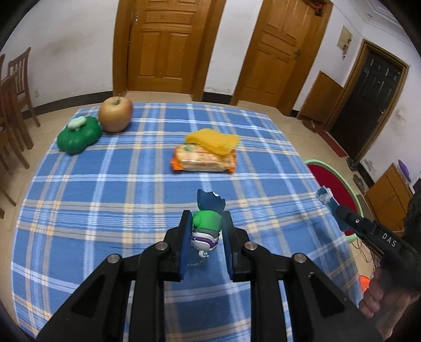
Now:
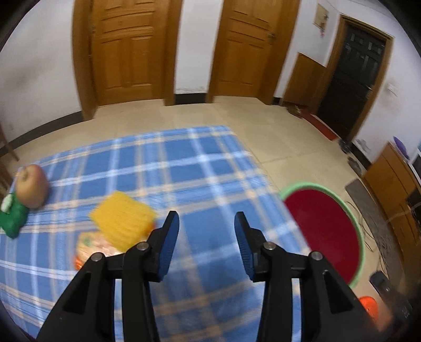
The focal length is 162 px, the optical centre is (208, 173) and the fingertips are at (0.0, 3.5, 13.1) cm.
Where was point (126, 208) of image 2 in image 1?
[218, 135]
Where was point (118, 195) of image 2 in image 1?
[207, 129]
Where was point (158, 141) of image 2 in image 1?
[222, 111]
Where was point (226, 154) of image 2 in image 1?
[268, 129]
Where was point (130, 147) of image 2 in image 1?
[202, 110]
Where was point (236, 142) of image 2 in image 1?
[273, 125]
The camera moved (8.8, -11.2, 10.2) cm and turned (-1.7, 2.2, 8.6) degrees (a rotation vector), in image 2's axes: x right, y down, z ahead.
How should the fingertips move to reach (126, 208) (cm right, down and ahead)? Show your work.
Match in image 1: (218, 135)
Lens distortion: too large to triangulate
Depth ≈ 16.0 cm
Right of the camera ≈ -9.1 cm
Down from the camera ≈ 3.8 cm
Offset = (right, down, depth) - fingertips = (-9.1, 3.8, 16.0) - (0.0, 3.5, 13.1) = (-9.1, 0.3, 2.9) cm
Between the fingers? no
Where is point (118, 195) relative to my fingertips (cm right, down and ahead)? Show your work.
Match in image 1: (207, 129)
Lens distortion: too large to triangulate
Depth ≈ 17.8 cm
Right of the camera ≈ -11.2 cm
Down from the camera ≈ 2.6 cm
Offset = (right, down, depth) - fingertips = (-11.2, 2.6, 17.8) - (0.0, 3.5, 13.1) = (-11.2, -0.9, 4.7) cm
Between the fingers? no
